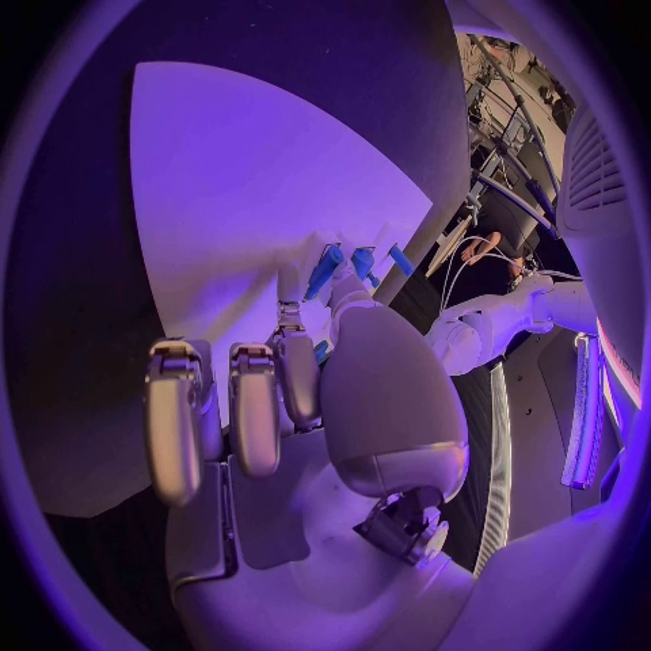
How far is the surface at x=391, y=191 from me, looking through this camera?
16.1 centimeters
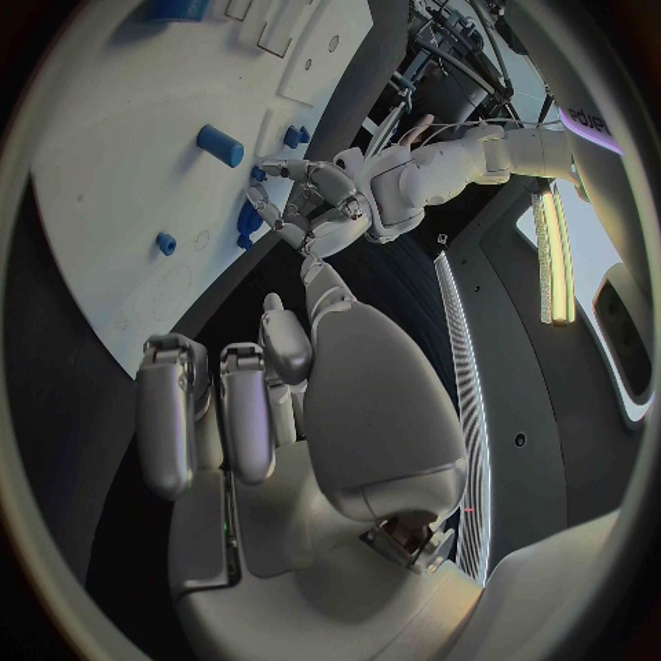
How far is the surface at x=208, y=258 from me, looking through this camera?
21.9 centimeters
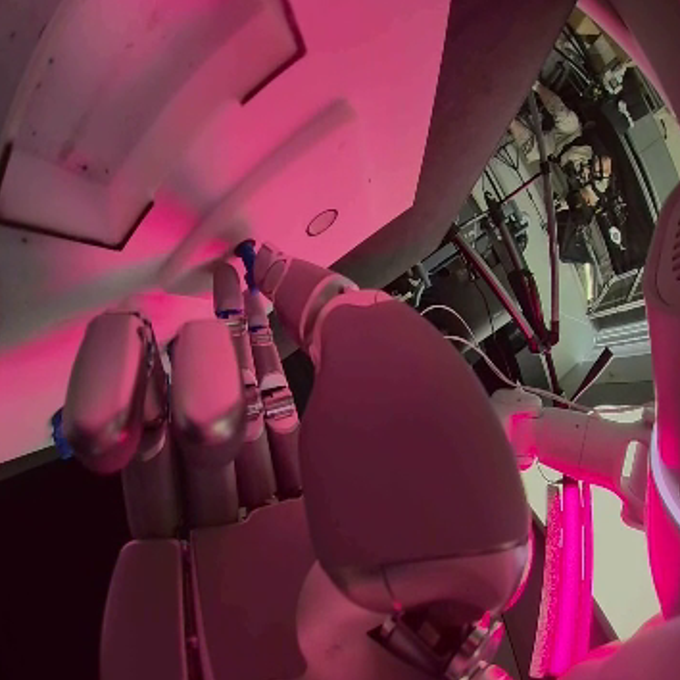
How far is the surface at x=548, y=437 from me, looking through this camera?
36.2 centimeters
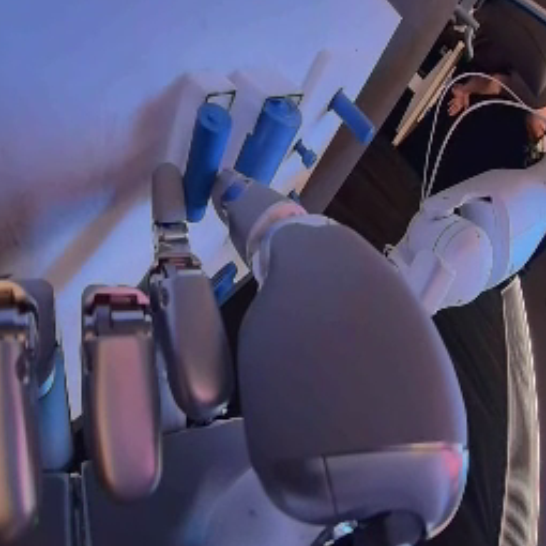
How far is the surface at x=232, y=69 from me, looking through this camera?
12.2 centimeters
